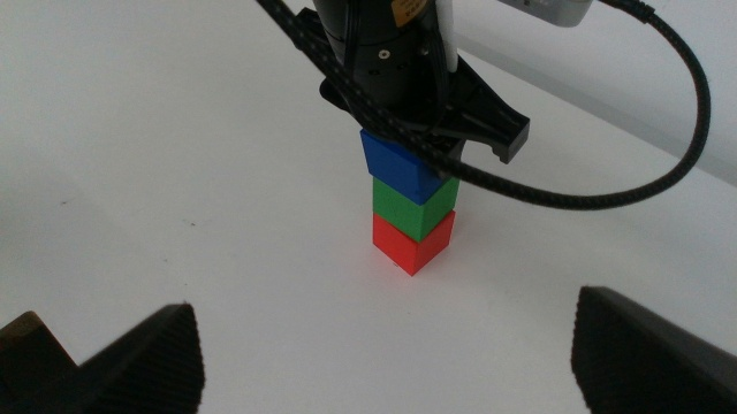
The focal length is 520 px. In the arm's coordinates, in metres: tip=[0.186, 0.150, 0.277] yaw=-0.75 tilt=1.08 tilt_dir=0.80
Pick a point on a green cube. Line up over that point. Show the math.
Green cube: at (416, 219)
Spot straight below the gripper: below the picture
Error right in the picture ~ 0.036 m
Error up in the picture ~ 0.200 m
Picture right, in the arm's axes = (cos(yaw), sin(yaw)) = (cos(-0.75), sin(-0.75)) = (0.732, -0.682)
Picture up, in the arm's axes = (-sin(yaw), cos(yaw)) = (0.682, 0.732)
Move = error right * picture right + error up * picture up = 0.036 * (0.732, -0.682) + 0.200 * (0.682, 0.732) = (0.163, 0.122) m
Target = tip + move = (0.186, 0.150) + (0.163, 0.122) = (0.349, 0.272) m
Distance to move = sqrt(0.163**2 + 0.122**2) = 0.204 m
Lined up before the move (within 0.02 m)? 0.204 >= 0.02, so no
